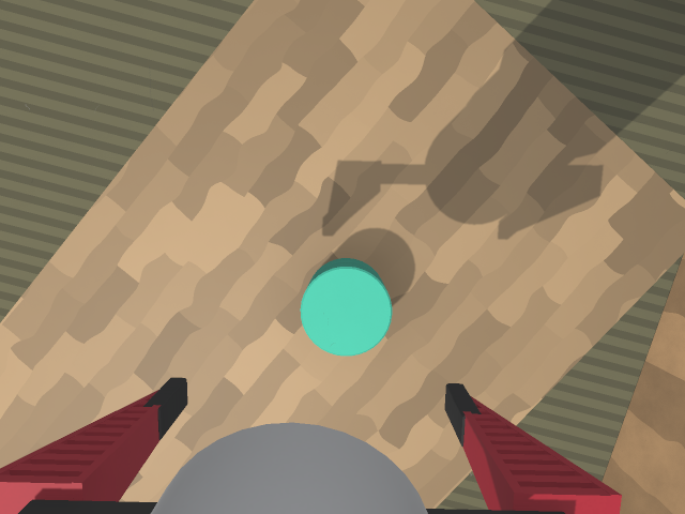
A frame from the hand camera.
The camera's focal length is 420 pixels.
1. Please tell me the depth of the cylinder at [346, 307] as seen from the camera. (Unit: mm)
239mm.
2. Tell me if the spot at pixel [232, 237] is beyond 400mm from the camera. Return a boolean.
false
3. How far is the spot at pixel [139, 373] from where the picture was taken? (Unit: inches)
About 11.4in from the camera.
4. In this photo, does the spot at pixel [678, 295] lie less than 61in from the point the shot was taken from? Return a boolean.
true
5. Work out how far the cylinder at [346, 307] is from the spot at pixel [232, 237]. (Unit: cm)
9.4cm
